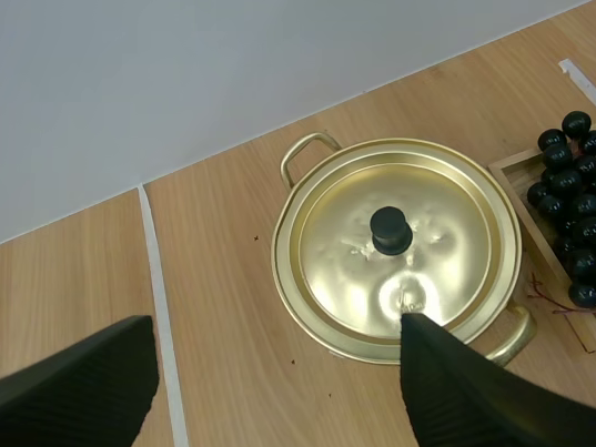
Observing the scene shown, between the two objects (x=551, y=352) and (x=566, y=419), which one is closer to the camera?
(x=566, y=419)

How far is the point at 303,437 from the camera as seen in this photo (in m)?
0.324

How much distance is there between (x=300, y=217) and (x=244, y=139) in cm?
17.7

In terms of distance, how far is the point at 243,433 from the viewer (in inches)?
13.31

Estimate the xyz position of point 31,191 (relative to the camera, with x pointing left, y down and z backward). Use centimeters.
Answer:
(26.8, -3.2, -44.6)

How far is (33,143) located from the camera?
39.7cm

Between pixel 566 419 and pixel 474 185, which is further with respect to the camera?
pixel 474 185

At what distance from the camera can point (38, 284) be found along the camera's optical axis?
1.509 feet

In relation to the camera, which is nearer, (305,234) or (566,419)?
(566,419)

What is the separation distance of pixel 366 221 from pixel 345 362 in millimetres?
118

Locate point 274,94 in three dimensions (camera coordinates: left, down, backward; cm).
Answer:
(2.2, -12.7, -42.5)

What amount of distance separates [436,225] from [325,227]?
79 mm

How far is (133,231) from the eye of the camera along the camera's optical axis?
0.457 meters

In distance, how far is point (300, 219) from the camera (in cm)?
32.4

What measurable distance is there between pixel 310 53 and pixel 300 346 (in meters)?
0.261

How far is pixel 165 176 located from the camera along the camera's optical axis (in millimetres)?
478

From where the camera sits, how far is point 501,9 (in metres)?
0.409
